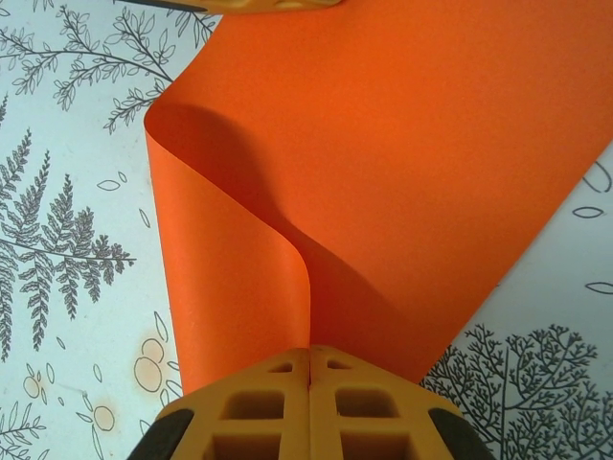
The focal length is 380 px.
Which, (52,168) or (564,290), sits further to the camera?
(52,168)

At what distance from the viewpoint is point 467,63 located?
0.271 ft

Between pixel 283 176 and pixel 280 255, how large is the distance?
0.020 meters

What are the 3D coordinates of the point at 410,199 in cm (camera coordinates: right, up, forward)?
(2.4, 0.7, 8.7)

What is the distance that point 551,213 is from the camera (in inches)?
3.10

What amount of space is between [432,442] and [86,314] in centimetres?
11.4

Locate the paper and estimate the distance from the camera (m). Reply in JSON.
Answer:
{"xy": [402, 144], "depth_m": 0.088}

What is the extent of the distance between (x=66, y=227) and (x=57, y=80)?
0.051 metres

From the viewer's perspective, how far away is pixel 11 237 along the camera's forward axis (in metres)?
0.136

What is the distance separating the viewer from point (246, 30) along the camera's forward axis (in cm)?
10.2

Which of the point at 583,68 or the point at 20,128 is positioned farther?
the point at 20,128

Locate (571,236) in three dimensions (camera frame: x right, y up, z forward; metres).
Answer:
(0.055, -0.001, 0.078)

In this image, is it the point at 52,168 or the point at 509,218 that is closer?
the point at 509,218

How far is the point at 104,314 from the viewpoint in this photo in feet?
0.395

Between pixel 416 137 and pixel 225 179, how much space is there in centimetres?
5.1

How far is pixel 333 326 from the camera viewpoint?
3.69 inches

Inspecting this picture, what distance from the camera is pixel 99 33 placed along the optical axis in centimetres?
12.2

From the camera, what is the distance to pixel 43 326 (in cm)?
13.0
